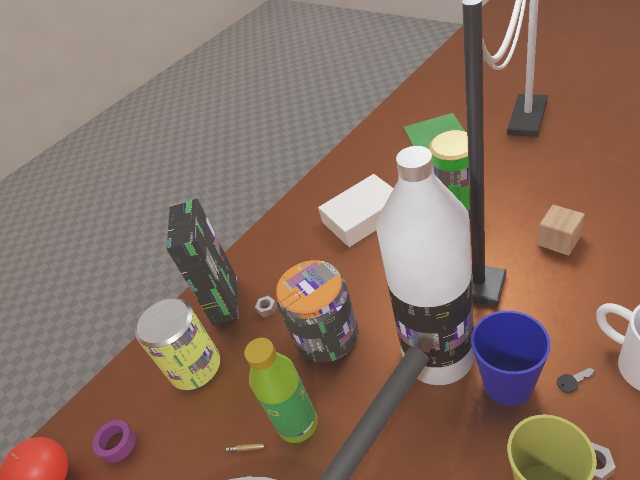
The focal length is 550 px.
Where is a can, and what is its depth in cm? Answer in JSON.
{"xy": [178, 343], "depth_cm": 66.6}
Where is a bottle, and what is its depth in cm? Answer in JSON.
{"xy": [280, 391], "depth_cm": 57.4}
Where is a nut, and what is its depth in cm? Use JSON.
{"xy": [267, 310], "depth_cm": 78.4}
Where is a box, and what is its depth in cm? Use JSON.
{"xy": [356, 210], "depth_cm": 85.5}
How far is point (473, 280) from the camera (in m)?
0.73
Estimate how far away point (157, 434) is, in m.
0.70
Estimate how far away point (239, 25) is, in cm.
382.8
